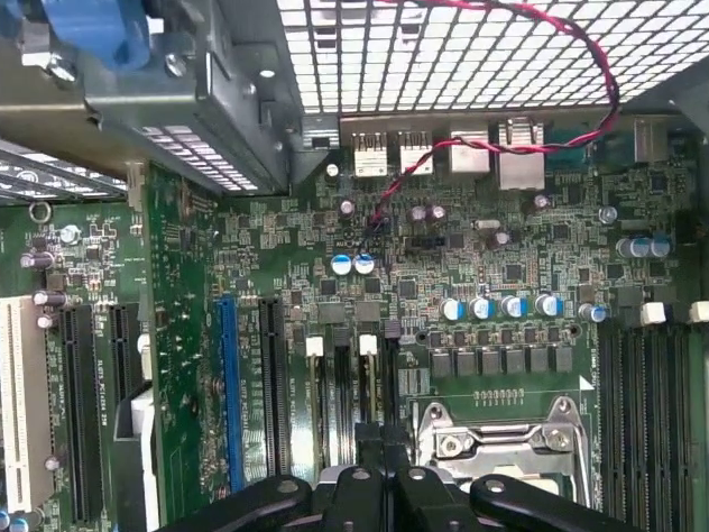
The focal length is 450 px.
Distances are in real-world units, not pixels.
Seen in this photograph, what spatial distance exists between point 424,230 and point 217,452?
0.392 feet

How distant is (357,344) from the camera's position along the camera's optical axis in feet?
0.60

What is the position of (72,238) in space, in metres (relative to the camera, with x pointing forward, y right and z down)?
(0.184, -0.118, -0.012)

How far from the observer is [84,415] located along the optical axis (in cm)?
18.0

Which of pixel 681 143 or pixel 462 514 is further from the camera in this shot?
pixel 681 143

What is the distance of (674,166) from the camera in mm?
193

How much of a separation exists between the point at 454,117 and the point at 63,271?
170 mm

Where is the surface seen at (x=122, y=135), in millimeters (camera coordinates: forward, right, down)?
(95, -50, -28)

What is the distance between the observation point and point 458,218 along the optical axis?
190 millimetres

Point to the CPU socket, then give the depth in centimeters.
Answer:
(505, 436), 18.6 centimeters

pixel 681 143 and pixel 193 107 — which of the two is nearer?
pixel 193 107

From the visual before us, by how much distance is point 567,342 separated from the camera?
191mm

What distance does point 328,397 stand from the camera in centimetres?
18.6

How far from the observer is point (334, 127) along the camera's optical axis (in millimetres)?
160

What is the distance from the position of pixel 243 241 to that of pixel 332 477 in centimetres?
10.8

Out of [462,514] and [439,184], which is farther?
[439,184]

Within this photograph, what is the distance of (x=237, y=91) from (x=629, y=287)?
0.17 metres

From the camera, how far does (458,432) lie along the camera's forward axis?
186 mm
